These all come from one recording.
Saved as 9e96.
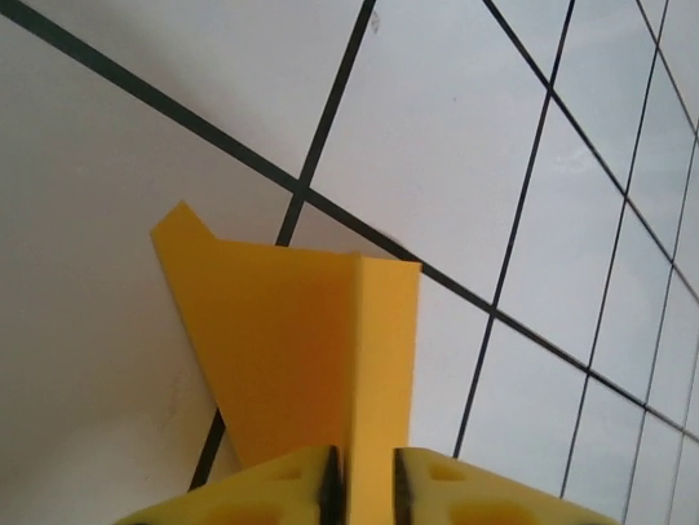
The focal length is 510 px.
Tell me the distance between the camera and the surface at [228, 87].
About 11.9 cm

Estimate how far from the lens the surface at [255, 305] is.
About 12.0 cm

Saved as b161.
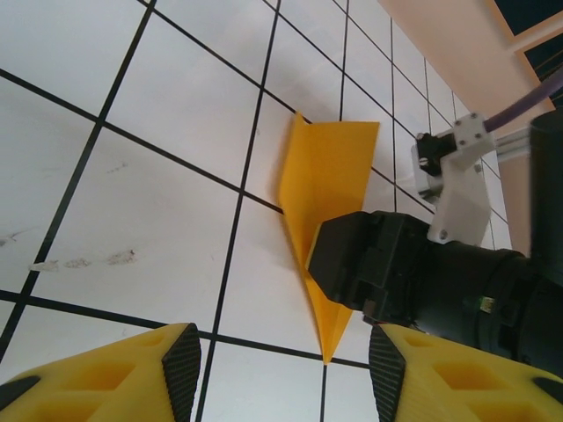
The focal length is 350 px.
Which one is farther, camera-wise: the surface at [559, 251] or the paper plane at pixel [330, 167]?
The paper plane at pixel [330, 167]

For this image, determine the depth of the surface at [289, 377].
About 23.7 cm

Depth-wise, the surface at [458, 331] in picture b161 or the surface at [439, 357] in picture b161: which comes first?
The surface at [439, 357] in picture b161

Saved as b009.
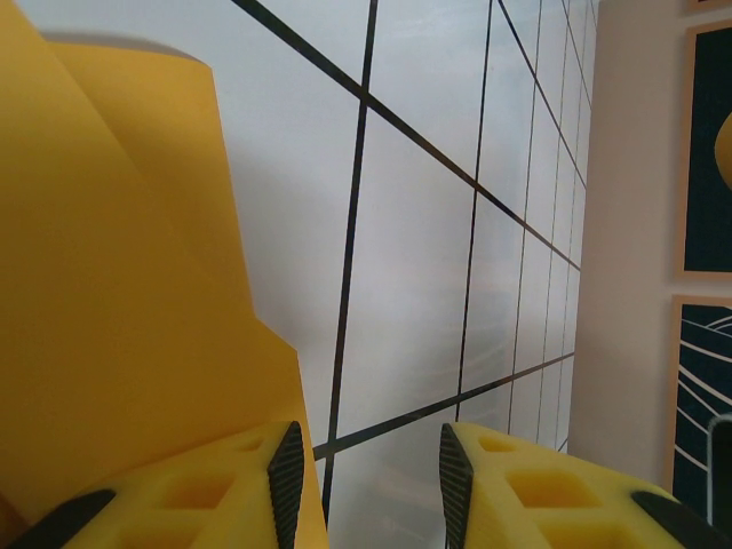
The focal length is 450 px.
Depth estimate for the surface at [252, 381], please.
About 9.4 cm

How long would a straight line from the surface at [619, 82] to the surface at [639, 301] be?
About 29.5 cm

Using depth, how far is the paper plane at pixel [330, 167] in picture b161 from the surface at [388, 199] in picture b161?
About 11.6 cm

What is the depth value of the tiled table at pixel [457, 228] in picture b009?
About 19.7 cm

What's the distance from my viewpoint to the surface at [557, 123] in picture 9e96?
About 22.4 cm

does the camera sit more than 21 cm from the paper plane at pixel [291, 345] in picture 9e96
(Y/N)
N

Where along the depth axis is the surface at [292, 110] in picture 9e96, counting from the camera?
About 13.1 cm

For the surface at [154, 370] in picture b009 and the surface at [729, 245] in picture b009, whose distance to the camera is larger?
The surface at [729, 245] in picture b009

